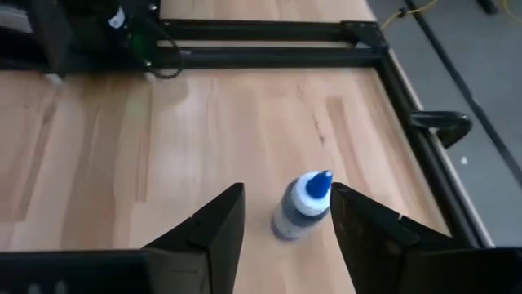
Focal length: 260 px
| end effector tip to the blue cap at (319, 185) distance | 2.6 inches |
